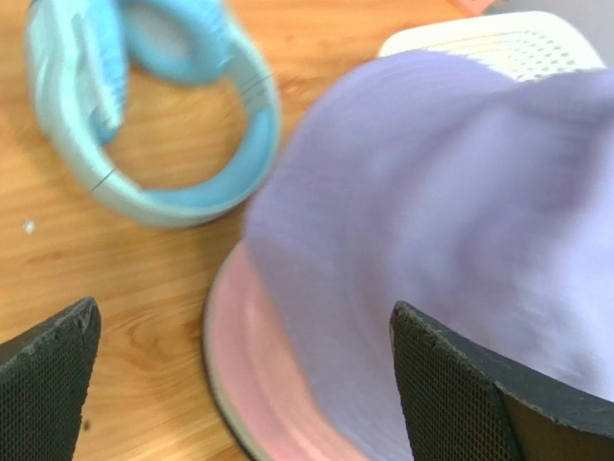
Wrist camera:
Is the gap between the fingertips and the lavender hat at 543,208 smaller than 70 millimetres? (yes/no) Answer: no
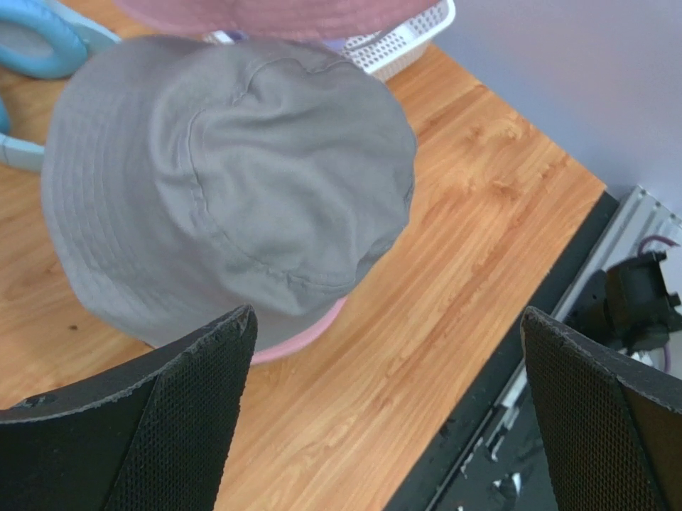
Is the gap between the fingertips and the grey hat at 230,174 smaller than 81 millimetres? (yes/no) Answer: no
